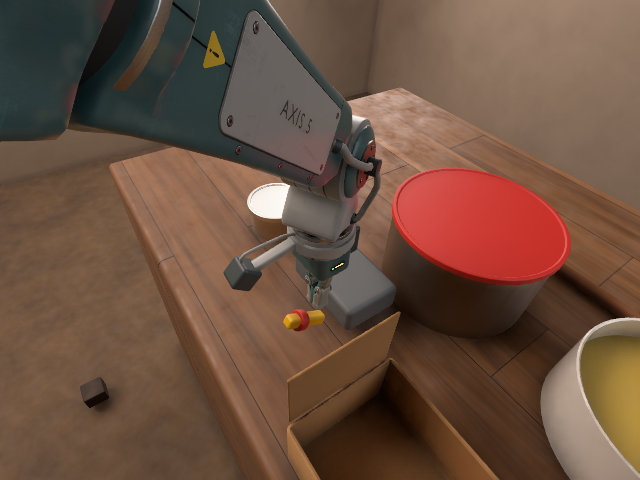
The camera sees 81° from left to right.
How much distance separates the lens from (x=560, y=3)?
1745 mm

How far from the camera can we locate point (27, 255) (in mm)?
1630

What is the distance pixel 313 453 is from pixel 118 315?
1262 millimetres

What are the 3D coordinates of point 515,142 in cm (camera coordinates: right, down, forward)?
(113.4, -56.6, 217.4)

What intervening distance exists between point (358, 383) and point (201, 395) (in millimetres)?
993

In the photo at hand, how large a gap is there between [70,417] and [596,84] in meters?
2.494

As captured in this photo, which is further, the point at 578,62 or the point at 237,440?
the point at 578,62

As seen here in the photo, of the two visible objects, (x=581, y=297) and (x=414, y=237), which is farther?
(x=581, y=297)

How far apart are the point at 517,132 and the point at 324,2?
1.443 metres

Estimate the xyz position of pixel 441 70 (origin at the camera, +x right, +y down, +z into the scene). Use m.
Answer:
(0.780, -1.087, 2.404)

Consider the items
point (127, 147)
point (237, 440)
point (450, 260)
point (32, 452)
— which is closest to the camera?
point (450, 260)

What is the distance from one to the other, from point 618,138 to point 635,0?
1.840 ft

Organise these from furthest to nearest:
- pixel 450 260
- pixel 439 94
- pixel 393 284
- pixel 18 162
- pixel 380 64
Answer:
pixel 380 64 > pixel 439 94 > pixel 18 162 > pixel 393 284 > pixel 450 260

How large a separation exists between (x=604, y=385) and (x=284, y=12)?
2469mm

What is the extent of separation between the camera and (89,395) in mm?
1140

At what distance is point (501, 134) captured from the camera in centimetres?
222.7

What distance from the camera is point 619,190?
5.998ft

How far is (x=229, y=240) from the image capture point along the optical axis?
0.676m

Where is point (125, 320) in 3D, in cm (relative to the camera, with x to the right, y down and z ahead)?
(-73.7, 30.5, 141.9)

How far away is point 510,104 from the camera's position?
211.5 cm

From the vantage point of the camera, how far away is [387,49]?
271.0 centimetres

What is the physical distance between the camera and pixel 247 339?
534 mm

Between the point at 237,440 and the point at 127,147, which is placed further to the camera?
the point at 127,147
